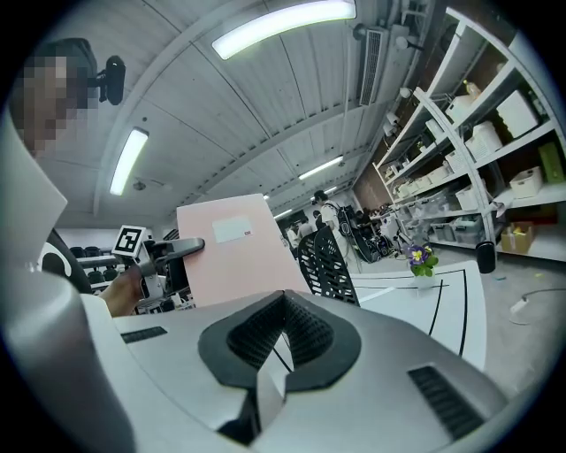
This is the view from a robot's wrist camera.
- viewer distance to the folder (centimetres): 28
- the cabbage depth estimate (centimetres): not visible
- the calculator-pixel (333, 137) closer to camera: no calculator in this image
